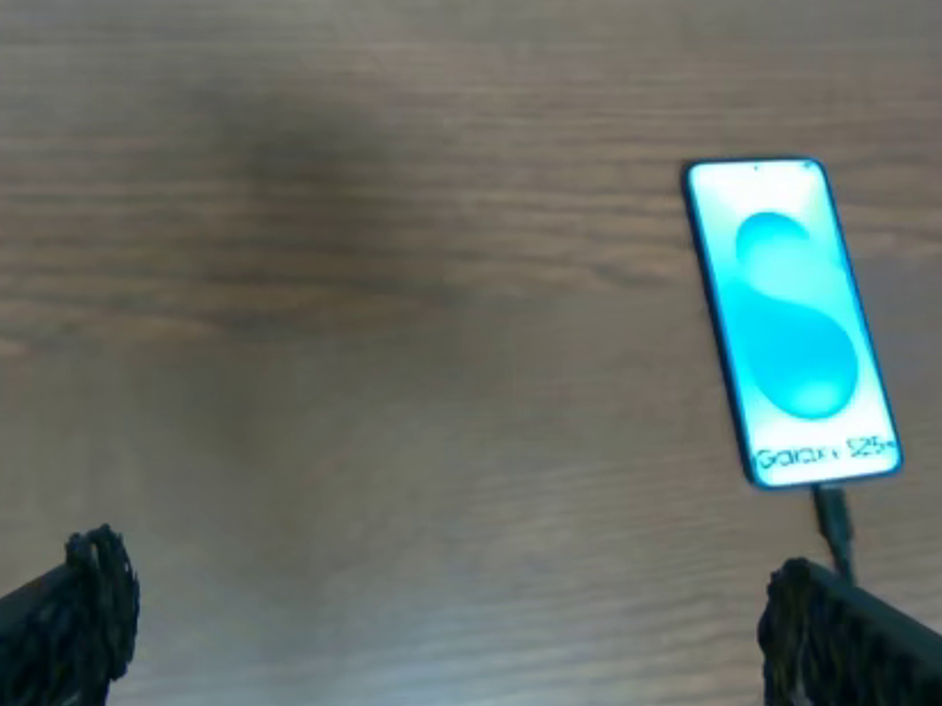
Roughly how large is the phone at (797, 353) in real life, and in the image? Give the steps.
Physical size: about 15.7 cm
Opposite edges: (751, 158), (828, 480)
Size in pixels = sqrt((828 - 751)^2 + (480 - 158)^2) = 331 px
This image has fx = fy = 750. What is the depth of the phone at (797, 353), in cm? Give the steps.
Distance = focal length * physical size / size in pixels = 750 * 15.7 / 331 = 35.6 cm
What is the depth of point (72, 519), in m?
0.277
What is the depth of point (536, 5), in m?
0.380
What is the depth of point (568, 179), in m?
0.354
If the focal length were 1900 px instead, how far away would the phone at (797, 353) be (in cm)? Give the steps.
Distance = focal length * physical size / size in pixels = 1900 * 15.7 / 331 = 90.1 cm
